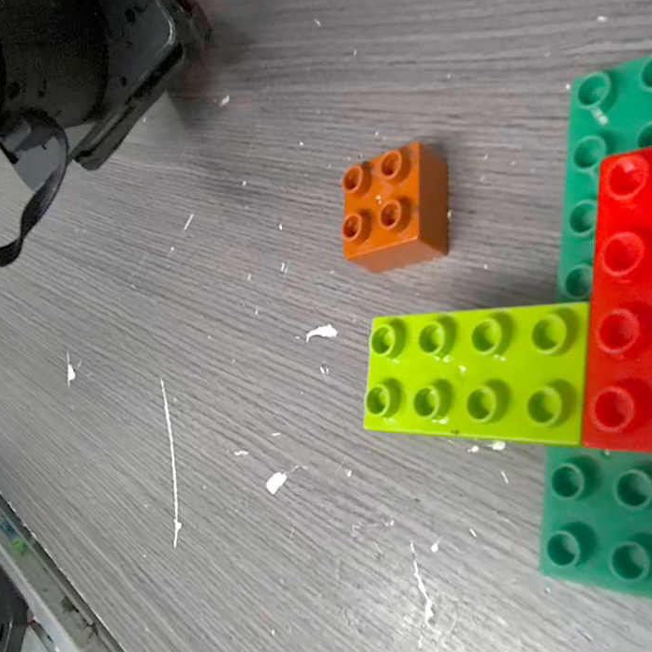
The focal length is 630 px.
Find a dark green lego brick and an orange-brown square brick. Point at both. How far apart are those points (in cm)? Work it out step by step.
Dark green lego brick: at (614, 498), depth: about 15.6 cm
Orange-brown square brick: at (394, 190), depth: about 21.4 cm
Gap in the image plane: about 10.2 cm
Depth gap = 21.4 - 15.6 = 5.8 cm
Total distance = sqrt(gap in the image plane^2 + depth gap^2) = sqrt(10.2^2 + 5.8^2) = 11.7 cm
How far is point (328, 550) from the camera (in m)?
0.244
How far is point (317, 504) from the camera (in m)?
0.251
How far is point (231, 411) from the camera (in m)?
0.290
